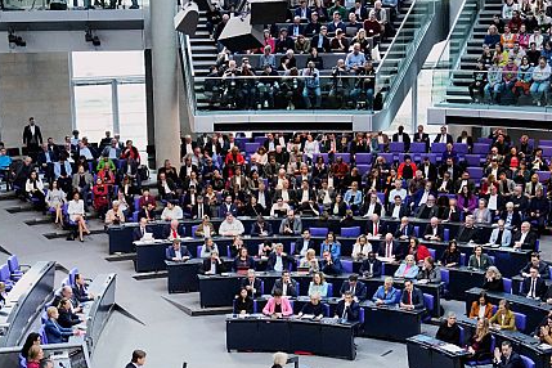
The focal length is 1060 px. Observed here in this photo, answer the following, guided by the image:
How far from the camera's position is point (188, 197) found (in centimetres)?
2488

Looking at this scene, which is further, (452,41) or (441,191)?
(452,41)

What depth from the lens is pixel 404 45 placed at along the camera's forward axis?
1120 inches

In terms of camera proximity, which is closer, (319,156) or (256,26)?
(256,26)

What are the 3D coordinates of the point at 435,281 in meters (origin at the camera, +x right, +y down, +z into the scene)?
(2.98, 1.82, 19.84)

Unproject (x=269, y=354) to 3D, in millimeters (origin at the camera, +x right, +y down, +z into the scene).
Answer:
(-112, 2986, 18483)

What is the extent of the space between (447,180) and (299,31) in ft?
24.6

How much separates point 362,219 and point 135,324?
593cm

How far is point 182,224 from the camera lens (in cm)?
2358

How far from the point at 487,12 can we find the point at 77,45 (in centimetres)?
1157

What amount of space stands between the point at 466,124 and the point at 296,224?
21.5 ft

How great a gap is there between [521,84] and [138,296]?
10854mm

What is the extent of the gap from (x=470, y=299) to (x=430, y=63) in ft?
54.7

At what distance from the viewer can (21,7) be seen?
95.9ft

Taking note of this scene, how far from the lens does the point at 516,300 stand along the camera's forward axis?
60.1 feet

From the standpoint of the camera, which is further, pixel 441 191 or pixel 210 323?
pixel 441 191

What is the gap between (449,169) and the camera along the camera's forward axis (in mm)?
25559

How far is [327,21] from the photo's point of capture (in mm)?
30313

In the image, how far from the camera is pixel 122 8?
29969mm

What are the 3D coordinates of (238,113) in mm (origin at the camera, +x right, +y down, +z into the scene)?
(-934, -1748, 26657)

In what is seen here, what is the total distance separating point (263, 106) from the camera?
2665 centimetres

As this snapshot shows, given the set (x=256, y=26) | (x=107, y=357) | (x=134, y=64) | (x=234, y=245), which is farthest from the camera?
(x=134, y=64)

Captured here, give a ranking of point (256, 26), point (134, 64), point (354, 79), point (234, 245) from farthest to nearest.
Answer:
1. point (134, 64)
2. point (354, 79)
3. point (234, 245)
4. point (256, 26)
